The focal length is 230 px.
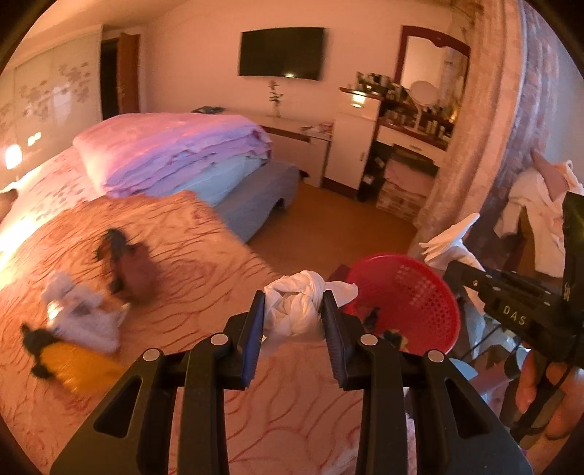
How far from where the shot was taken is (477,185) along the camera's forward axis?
0.521m

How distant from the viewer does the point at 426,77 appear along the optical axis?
1.125 meters

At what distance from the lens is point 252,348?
7.8 centimetres

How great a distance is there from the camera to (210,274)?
0.244m

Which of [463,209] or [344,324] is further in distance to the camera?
[463,209]

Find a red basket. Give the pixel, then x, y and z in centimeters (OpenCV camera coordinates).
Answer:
(412, 303), at (23.5, 11.7, 38.2)

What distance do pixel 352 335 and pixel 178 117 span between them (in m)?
1.417

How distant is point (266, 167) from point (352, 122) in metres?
0.665

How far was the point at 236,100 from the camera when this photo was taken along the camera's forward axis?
210.4 cm

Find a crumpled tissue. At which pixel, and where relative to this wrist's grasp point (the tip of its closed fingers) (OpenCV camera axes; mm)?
(292, 311), offset (1, -1, -22)

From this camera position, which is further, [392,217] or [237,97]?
[237,97]

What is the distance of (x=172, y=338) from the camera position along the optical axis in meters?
0.178

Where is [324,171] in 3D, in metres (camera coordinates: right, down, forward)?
(0.246, -0.540, 1.627)

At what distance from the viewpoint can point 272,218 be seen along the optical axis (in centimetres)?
133.3

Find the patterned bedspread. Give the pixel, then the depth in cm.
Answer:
(175, 234), 28.6 cm

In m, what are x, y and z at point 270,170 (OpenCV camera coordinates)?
(-0.115, -0.395, 1.170)

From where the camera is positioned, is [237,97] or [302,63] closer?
[302,63]

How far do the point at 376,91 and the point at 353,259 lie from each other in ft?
3.846

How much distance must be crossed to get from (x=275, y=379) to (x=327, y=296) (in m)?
0.109

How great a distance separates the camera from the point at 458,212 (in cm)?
64.4
